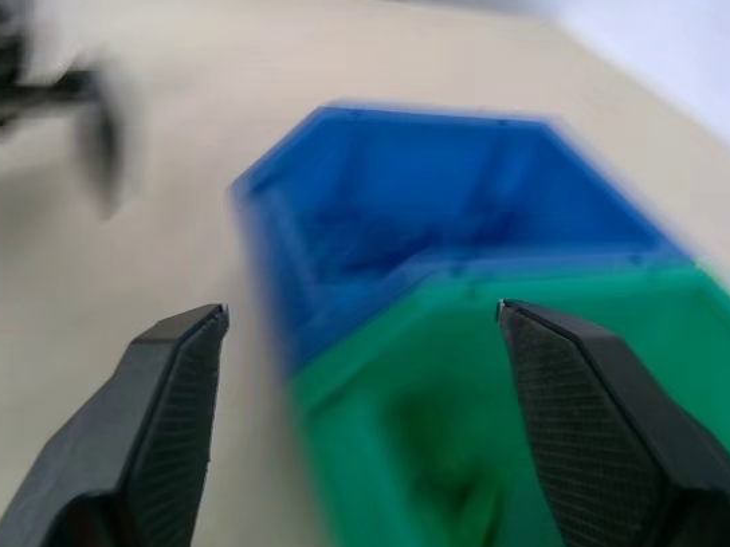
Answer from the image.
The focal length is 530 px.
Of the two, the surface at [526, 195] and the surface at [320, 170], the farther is the surface at [526, 195].
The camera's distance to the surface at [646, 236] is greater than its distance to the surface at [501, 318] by 13.9cm.
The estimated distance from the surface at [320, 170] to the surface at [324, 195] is 1.4cm.
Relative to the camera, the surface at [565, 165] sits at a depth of 28.4cm.
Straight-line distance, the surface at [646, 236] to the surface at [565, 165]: 6.1cm.
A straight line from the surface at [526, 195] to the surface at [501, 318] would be 21.9cm long.
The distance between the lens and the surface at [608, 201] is 26.3cm.
